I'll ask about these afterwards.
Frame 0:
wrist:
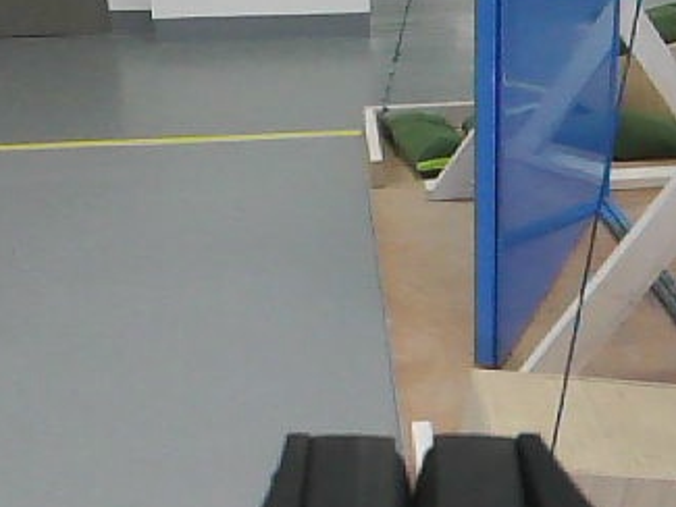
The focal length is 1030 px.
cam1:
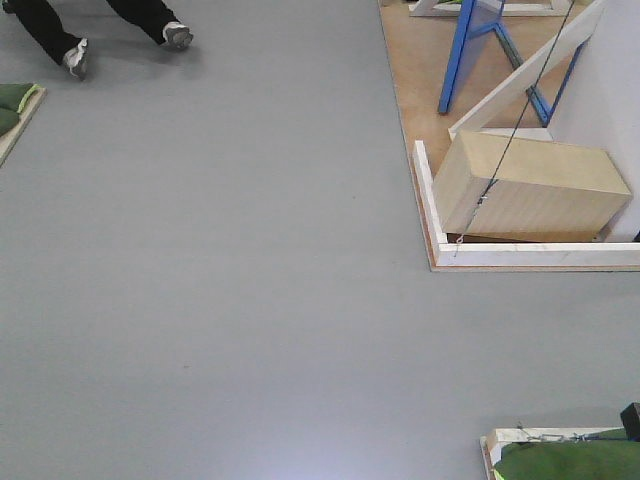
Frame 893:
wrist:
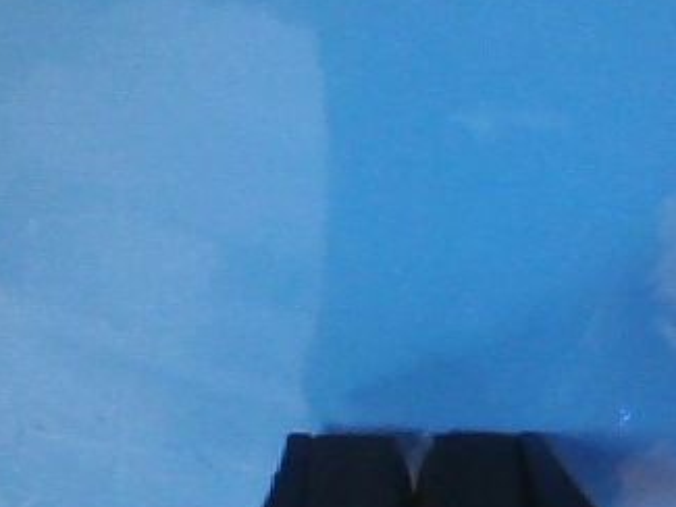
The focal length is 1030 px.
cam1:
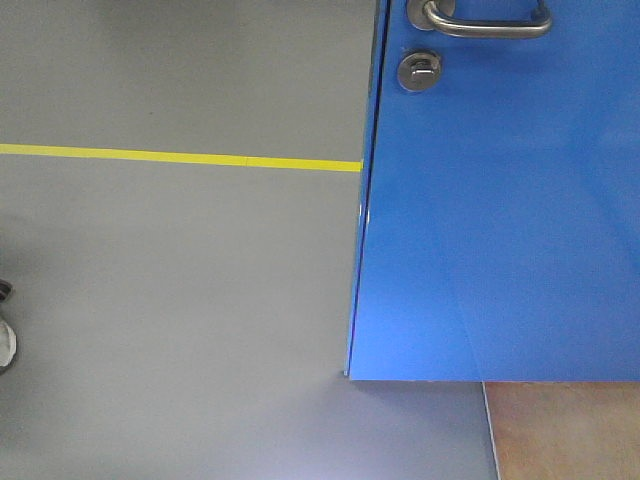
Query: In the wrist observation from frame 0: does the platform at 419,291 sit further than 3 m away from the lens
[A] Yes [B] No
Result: B
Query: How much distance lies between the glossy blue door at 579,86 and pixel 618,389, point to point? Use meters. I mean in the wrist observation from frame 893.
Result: 0.04 m
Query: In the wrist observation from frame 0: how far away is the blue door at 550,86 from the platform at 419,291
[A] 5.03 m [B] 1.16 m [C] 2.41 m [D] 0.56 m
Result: D
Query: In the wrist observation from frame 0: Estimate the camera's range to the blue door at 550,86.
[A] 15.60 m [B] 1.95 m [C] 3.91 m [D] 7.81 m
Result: B
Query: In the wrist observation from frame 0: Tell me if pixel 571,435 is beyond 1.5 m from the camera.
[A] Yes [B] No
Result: B
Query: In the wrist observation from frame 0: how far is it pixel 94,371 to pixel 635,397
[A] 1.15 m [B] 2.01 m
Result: A
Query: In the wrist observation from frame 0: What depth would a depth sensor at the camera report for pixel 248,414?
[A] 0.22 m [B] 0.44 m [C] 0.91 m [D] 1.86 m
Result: D
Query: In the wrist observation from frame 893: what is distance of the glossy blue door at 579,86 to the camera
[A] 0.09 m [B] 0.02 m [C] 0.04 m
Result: A
